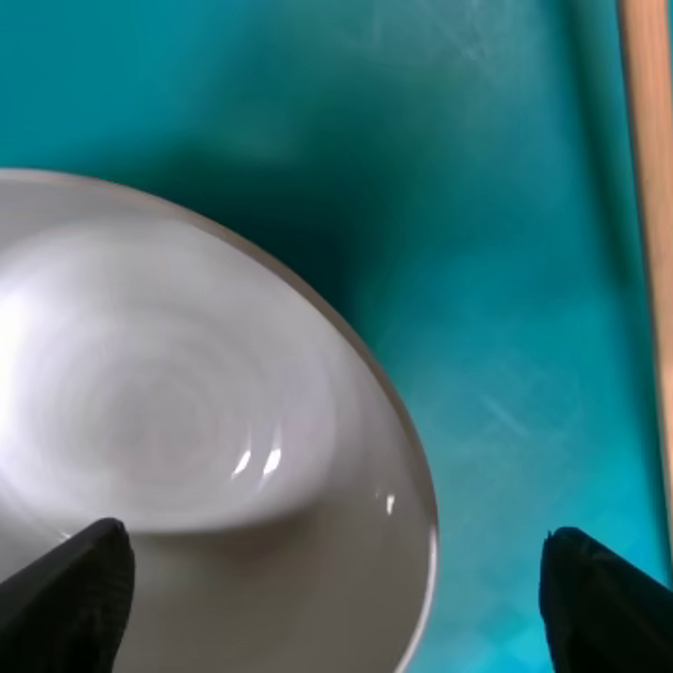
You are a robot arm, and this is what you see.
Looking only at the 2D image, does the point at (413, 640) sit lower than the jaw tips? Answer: yes
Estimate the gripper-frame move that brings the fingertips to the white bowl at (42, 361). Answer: 6.5 cm to the left, 0.9 cm up, 4.6 cm forward
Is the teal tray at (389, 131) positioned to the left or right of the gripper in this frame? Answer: right
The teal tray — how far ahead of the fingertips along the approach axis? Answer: 5.4 cm
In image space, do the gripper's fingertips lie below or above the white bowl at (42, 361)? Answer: below
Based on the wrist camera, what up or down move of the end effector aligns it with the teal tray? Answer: 5.6 cm up
